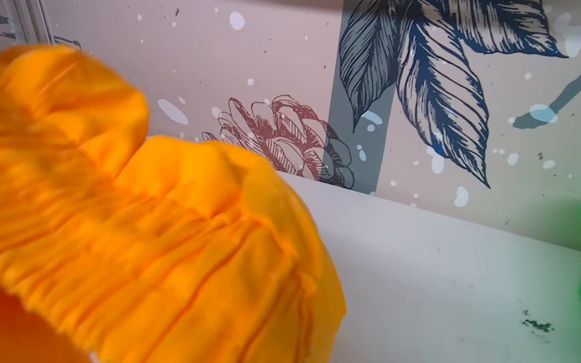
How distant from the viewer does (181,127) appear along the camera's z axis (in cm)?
60.6

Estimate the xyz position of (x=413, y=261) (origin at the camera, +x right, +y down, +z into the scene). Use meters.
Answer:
(0.143, 0.088, 0.413)

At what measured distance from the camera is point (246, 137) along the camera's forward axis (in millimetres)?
569

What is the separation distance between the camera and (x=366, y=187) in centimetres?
53.1

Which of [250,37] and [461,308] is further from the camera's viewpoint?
[250,37]

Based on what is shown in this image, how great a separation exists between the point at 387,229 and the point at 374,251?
47 mm

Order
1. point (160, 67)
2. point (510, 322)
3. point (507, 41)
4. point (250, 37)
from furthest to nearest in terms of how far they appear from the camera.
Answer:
1. point (160, 67)
2. point (250, 37)
3. point (507, 41)
4. point (510, 322)

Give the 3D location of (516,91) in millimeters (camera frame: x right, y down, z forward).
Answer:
(264, -100, 415)

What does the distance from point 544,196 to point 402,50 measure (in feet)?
0.826

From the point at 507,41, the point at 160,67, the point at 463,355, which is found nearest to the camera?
the point at 463,355

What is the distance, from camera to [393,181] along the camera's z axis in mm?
513

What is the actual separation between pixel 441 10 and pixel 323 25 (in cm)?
14.1

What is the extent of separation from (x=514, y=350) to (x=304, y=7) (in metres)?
0.426

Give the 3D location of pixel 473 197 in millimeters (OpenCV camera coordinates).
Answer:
(250, 21, 483)

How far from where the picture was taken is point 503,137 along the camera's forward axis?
1.448 feet

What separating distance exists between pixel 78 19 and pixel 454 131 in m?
0.631

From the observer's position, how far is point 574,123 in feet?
1.344

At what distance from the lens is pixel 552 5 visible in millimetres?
368

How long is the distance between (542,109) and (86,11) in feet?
2.253

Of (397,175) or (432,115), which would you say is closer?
(432,115)

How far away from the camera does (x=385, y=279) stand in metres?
0.387

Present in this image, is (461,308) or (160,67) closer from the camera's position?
(461,308)

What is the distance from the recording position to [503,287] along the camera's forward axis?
1.283ft
